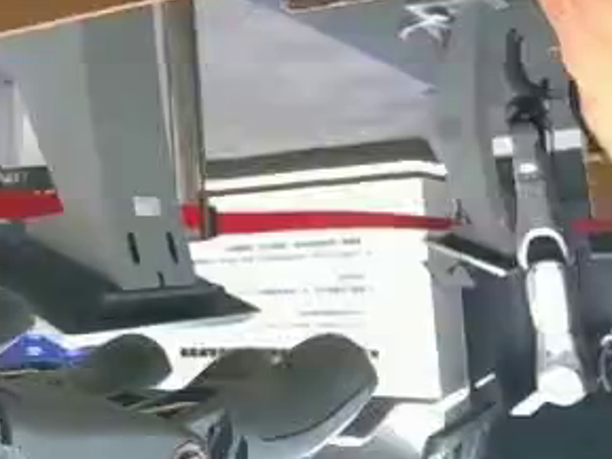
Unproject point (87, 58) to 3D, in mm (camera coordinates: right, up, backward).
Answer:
(-314, 246, -1276)

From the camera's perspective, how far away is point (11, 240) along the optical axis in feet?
4.52

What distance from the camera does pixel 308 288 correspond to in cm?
612.8

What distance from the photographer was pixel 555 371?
2.00 meters

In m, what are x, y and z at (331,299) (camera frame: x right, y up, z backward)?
(0.134, -0.440, -6.116)

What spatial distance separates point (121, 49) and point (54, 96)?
0.439ft

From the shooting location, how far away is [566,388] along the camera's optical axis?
6.557ft

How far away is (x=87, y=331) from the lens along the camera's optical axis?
1.17 meters

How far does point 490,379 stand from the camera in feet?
20.54

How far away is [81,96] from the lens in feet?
4.17

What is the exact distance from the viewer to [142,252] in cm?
132.6

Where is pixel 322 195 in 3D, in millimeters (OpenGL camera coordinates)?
(83, 221, -5883)

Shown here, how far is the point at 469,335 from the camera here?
6.27 meters
